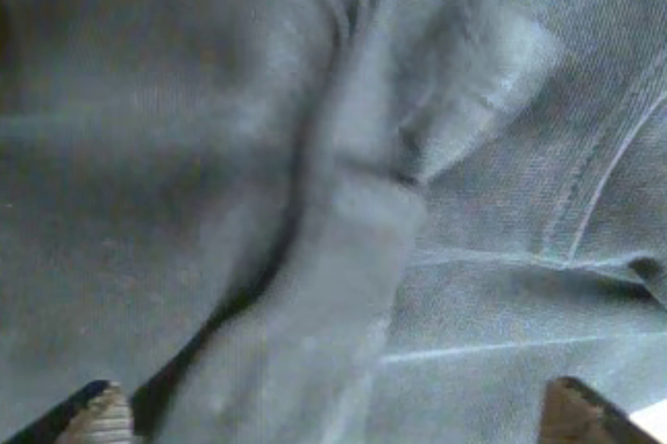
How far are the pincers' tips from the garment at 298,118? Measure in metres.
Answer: 0.080 m
